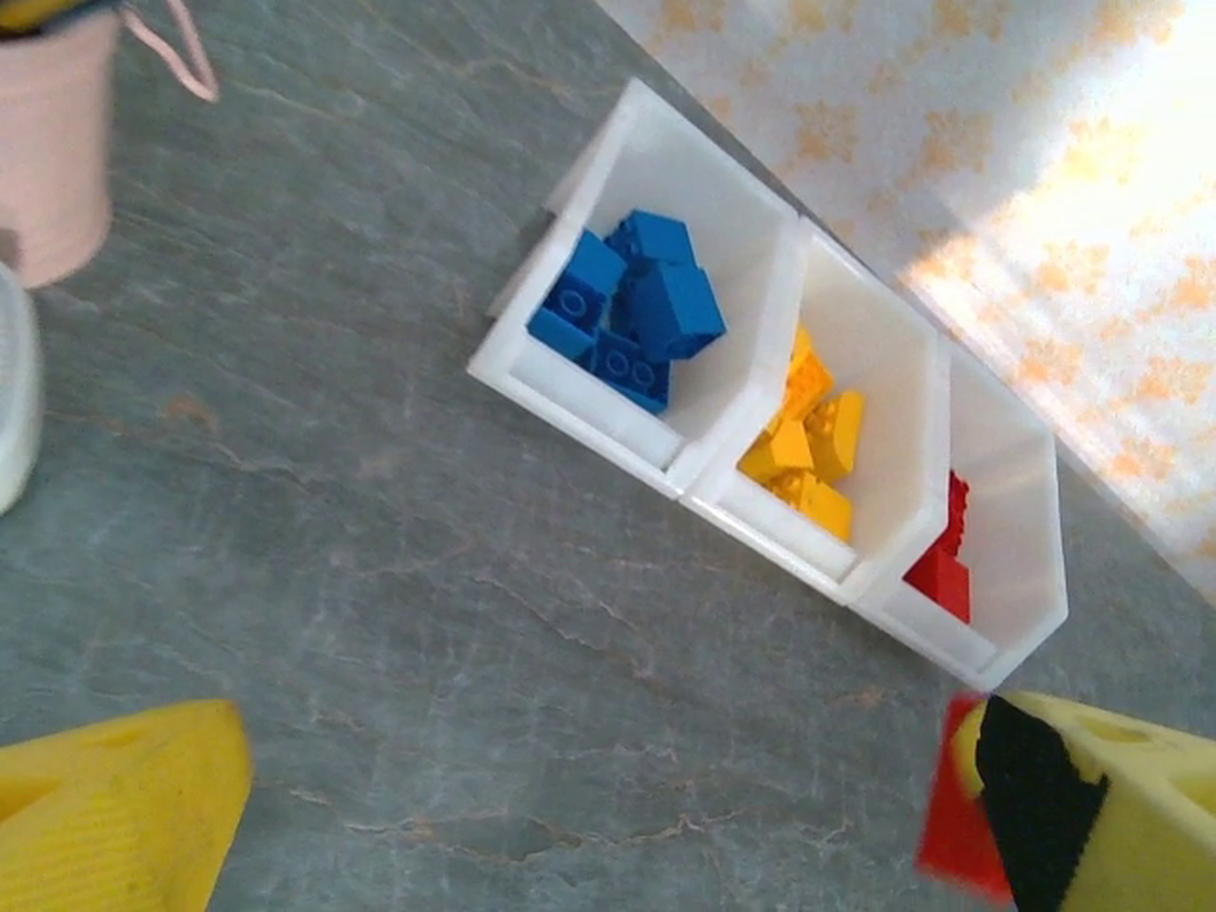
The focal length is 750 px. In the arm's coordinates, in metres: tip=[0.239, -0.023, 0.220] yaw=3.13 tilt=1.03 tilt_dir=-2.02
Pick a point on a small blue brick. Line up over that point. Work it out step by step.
Small blue brick: at (673, 314)
Going straight down, the gripper lands at: (264, 780)
Gap right in the picture: about 0.143 m
Gap up in the picture: about 0.213 m
Picture right, in the arm's axes = (cos(yaw), sin(yaw)) = (cos(3.13), sin(3.13)) = (-1.000, 0.012)
Picture up, in the arm's axes = (-sin(yaw), cos(yaw)) = (-0.012, -1.000)
Move = gap right * picture right + gap up * picture up = 0.143 * (-1.000, 0.012) + 0.213 * (-0.012, -1.000) = (-0.146, -0.211) m
New position = tip + move = (0.239, -0.023) + (-0.146, -0.211) = (0.093, -0.234) m
Length of the move = sqrt((-0.146)^2 + (-0.211)^2) = 0.257 m
Lined up before moving (within 0.02 m)? 0.257 >= 0.02, so no
